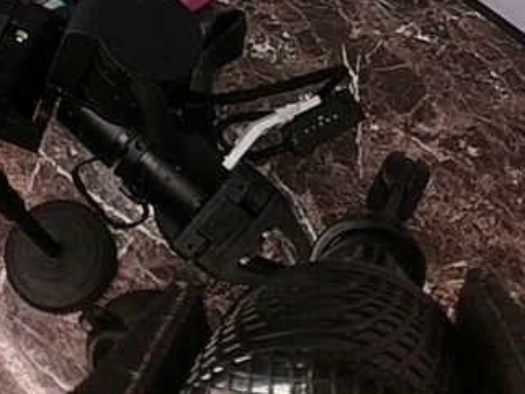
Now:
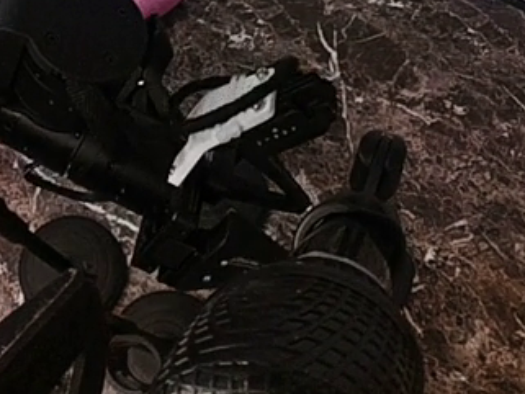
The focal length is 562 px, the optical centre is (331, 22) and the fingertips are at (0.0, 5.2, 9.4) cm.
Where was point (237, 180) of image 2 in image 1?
[255, 191]
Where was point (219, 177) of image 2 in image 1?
[245, 181]
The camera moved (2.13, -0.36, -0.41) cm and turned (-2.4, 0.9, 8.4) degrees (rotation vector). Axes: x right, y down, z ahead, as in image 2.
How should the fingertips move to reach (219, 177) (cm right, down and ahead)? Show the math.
In image 1: (245, 181)
Lens distortion: small
Corrected for the turn = (245, 181) rotated by (2.4, -0.9, -8.4) degrees = (259, 168)
Parallax in x = 259 - 219 = 40 px
Pixels from centre = 259 - 331 = -72 px
Depth = (focal length × move right - pixels from centre × move ahead) / parallax = (562 × 2.13 - (-72) × (-0.41)) / 40 = (1197.06 - 29.52) / 40 = 1167.54 / 40 = 29.2 cm
Right of the camera ≈ -6.0 cm
Down from the camera ≈ 8.4 cm
From the fingertips = (right, down, depth) - fingertips = (-6.0, 8.4, 29.2) - (0.0, 5.2, 9.4) = (-6.0, 3.2, 19.8) cm
Is that point where the fingertips would close? no
